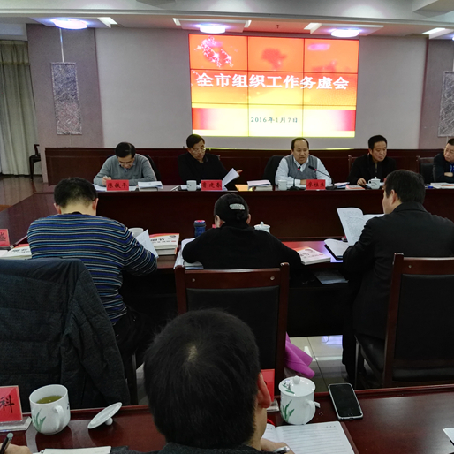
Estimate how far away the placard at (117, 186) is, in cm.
473.3
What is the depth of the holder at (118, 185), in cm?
473.3
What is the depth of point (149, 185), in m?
4.687
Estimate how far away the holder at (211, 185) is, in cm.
464.4
